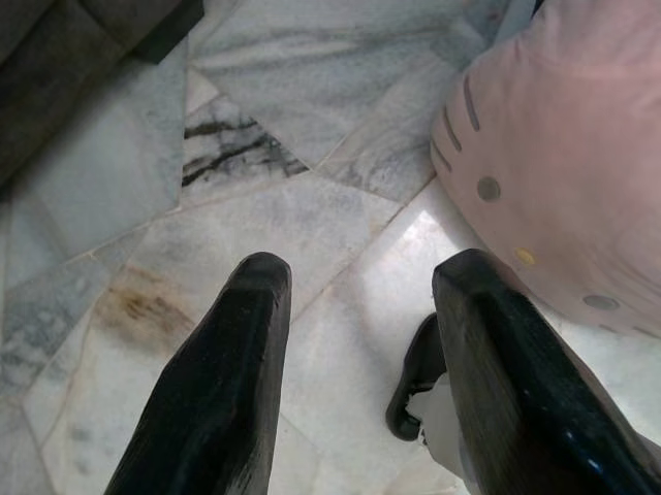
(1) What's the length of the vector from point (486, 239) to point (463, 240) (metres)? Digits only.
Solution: 0.058
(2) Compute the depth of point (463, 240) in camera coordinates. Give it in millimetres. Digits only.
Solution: 633
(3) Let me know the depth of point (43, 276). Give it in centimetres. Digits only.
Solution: 66.6
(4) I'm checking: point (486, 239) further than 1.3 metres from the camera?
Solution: No.
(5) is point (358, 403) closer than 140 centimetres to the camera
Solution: Yes.
